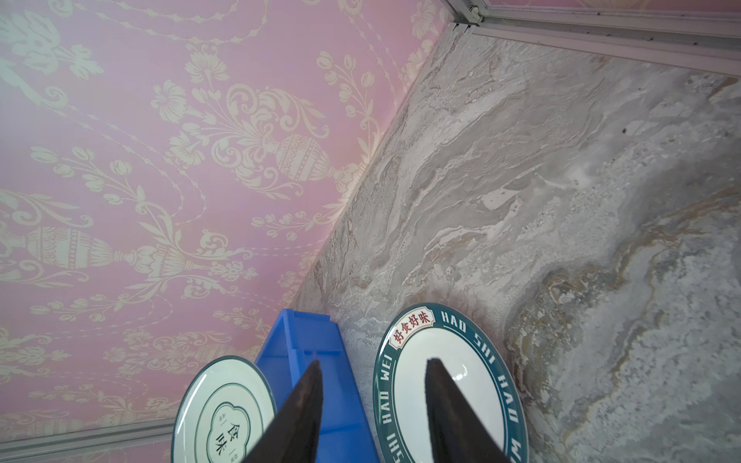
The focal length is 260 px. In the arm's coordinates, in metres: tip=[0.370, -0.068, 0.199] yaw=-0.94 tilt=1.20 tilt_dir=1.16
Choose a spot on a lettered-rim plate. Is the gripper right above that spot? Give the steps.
Lettered-rim plate: at (423, 317)
Going straight down, the gripper lands at: (565, 368)
Gap right in the image ≈ -0.124 m
Gap up in the image ≈ 0.049 m
Image right, in the arm's axes = (cos(yaw), sin(yaw)) = (cos(-0.94), sin(-0.94)) = (0.590, -0.808)
Image up, in the arm's axes = (-sin(yaw), cos(yaw)) = (0.808, 0.590)
Move = gap right * image right + gap up * image up = -0.124 * (0.590, -0.808) + 0.049 * (0.808, 0.590) = (-0.034, 0.129) m
Goal = tip + move = (0.370, -0.068) + (-0.034, 0.129) = (0.336, 0.061) m
Distance to move = sqrt((-0.034)^2 + 0.129^2) = 0.133 m
Lined up (within 0.02 m)? 0.133 >= 0.02, so no
